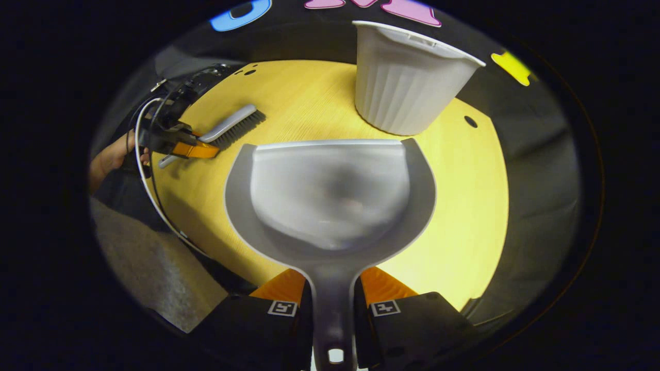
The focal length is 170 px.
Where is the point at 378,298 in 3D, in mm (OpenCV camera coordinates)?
(29, 75, 76)

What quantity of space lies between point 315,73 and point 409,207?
517 millimetres

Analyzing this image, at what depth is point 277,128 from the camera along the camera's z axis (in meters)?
0.317

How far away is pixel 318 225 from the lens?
16.4 centimetres

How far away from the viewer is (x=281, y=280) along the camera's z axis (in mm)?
101

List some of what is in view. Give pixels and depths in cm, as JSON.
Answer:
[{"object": "bin", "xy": [408, 77], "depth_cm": 15.4}, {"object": "tabletop", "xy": [463, 206], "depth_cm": 24.2}, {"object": "dustpan", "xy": [330, 196], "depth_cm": 17.2}, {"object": "broom", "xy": [232, 123], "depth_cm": 26.6}]

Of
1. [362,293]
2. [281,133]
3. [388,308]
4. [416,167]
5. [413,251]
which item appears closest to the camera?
[388,308]

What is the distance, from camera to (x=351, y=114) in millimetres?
325

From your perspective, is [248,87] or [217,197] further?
[248,87]

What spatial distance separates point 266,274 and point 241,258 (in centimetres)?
5.4

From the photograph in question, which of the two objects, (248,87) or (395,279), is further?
(248,87)

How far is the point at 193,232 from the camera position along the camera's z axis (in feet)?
0.799

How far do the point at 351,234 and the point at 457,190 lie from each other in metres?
0.249

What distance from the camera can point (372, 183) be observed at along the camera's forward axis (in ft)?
0.565

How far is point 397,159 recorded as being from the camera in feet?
0.574

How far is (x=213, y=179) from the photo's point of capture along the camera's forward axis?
28.1 cm

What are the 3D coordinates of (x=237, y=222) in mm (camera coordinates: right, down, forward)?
(-83, 33, 127)

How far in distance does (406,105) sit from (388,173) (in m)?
0.145
